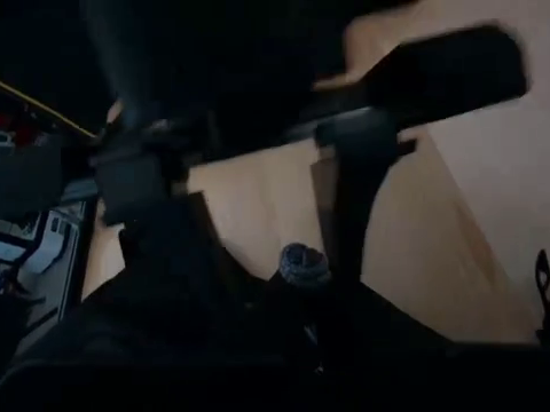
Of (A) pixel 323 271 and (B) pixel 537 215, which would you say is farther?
(B) pixel 537 215

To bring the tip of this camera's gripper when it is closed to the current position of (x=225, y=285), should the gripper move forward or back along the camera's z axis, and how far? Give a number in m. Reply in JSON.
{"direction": "forward", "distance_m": 0.025}

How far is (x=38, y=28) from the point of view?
3.694 ft

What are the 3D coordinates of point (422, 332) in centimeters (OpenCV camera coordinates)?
(2.5, 2.1, 6.3)

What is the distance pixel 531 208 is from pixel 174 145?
0.177 metres

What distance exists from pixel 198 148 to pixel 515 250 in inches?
6.40

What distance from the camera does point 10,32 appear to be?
112.9 cm

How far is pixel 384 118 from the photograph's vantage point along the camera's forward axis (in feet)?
0.423

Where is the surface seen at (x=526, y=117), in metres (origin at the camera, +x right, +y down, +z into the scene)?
(0.140, -0.049, 0.209)

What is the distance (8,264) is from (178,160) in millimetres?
4056

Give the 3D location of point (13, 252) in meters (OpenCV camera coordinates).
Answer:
(-2.341, 0.415, 3.219)

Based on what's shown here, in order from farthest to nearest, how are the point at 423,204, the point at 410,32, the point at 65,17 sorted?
the point at 65,17 > the point at 410,32 > the point at 423,204

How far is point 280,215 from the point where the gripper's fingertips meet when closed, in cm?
19.8

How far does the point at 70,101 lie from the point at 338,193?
5.013ft

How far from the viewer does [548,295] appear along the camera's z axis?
6.75 inches

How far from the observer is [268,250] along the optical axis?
301 millimetres

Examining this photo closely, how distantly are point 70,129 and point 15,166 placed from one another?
5.252 ft

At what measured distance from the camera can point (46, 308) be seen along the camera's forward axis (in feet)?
10.225

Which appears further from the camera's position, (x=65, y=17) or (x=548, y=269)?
(x=65, y=17)

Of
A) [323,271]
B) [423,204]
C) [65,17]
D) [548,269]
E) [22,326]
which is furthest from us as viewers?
[22,326]

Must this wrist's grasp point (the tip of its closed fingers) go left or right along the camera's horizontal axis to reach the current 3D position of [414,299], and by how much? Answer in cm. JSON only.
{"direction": "right", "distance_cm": 7.1}

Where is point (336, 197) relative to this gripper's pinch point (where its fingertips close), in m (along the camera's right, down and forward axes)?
(0.015, -0.023, 0.025)

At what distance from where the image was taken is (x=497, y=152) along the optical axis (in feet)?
0.694

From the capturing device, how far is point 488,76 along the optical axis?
119 mm

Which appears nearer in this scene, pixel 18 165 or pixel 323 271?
pixel 323 271

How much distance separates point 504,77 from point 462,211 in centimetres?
10.8

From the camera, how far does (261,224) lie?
0.318 meters
